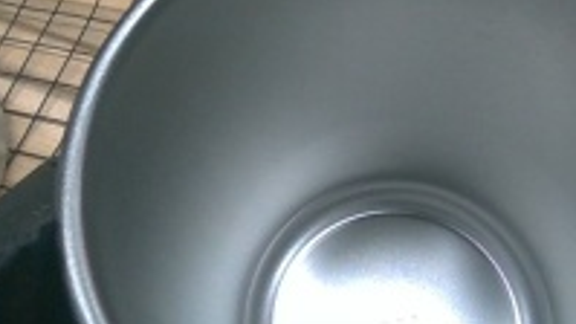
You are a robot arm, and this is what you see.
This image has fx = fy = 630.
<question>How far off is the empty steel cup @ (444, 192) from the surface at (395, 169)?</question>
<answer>The real-world distance between the surface at (395, 169) and the empty steel cup @ (444, 192) is approximately 1.0 cm.</answer>
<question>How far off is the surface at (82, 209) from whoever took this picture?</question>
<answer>The z-distance from the camera to the surface at (82, 209) is 6.7 cm.</answer>
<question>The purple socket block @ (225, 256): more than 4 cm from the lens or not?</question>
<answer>I don't see any purple socket block in this image.</answer>
